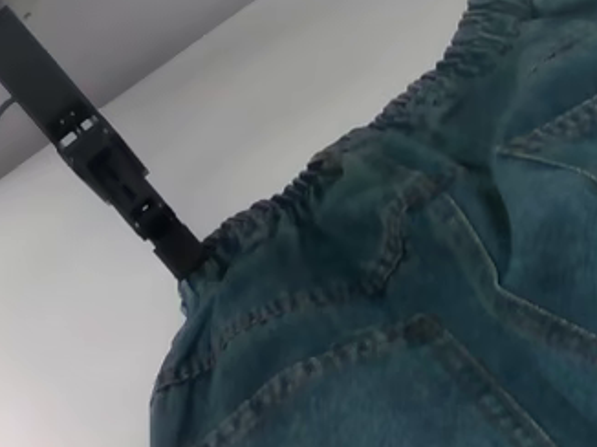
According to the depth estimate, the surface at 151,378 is 50.9 centimeters from the camera.
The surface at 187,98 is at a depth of 74.5 centimeters.
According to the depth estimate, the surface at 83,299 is 59.7 centimeters from the camera.
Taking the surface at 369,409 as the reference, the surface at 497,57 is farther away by 12.1 centimeters.
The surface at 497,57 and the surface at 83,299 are 25.2 centimeters apart.
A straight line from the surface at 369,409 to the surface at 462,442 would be 4.1 centimeters long.
